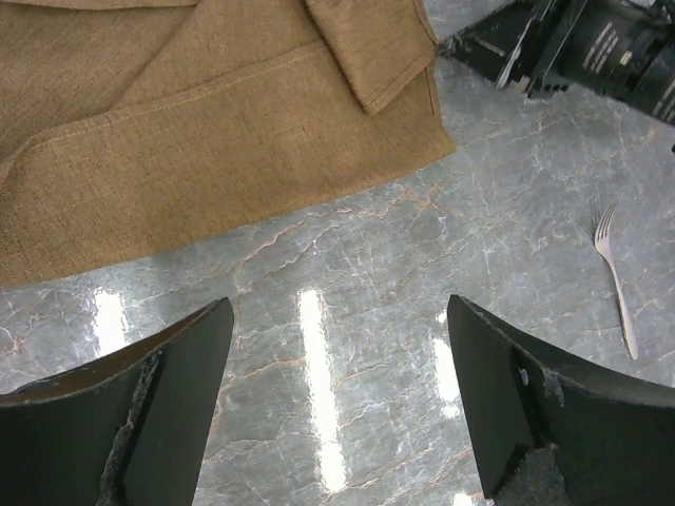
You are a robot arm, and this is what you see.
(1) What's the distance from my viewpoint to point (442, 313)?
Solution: 38.5 centimetres
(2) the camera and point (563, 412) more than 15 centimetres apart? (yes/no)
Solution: no
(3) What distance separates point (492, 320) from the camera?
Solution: 11.6 centimetres
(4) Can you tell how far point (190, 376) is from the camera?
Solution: 10.8 centimetres
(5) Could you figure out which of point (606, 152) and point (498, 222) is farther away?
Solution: point (606, 152)
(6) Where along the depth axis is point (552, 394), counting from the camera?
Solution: 7.5 centimetres
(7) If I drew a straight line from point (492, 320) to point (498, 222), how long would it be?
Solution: 32.5 centimetres
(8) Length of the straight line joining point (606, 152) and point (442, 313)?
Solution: 30.0 centimetres
